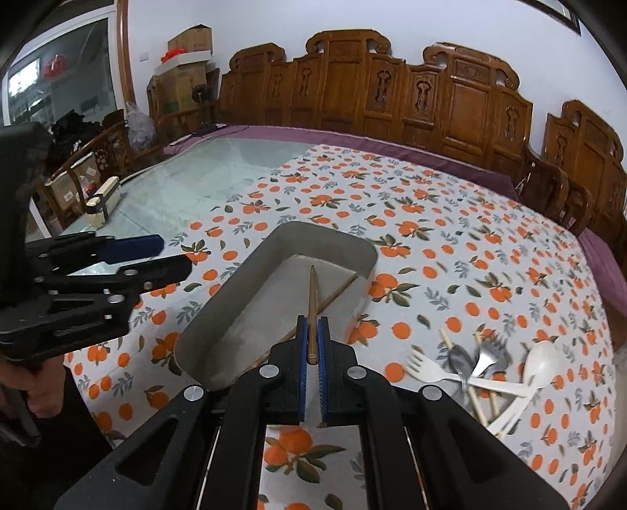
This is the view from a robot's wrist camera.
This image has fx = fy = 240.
<question>Distance to the orange-print tablecloth near [431, 220] exceeds distance to the grey rectangular tray near [235, 283] by how much? Report lengths in millimetres.</question>
<answer>148</answer>
<question>Point [216, 326]: more than 100 mm from the lens or not?</question>
<answer>yep</answer>
<question>Going by depth from the camera, is point [449, 82] the nearer one relative to point [387, 367]?</question>
<answer>nope</answer>
<question>From this vantage point, how far off is point [262, 357]? Report lengths in millimetres.</question>
<answer>218</answer>
